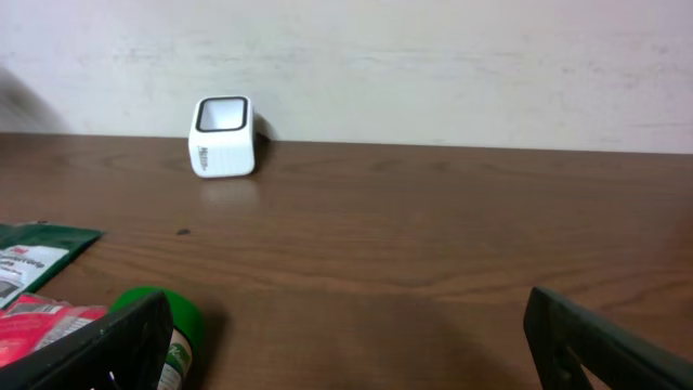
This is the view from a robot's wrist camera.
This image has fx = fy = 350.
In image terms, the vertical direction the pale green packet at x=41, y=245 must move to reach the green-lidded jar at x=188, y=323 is down.
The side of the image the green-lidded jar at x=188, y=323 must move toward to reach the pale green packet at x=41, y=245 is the left.
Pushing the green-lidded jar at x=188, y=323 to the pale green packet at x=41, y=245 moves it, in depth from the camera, farther
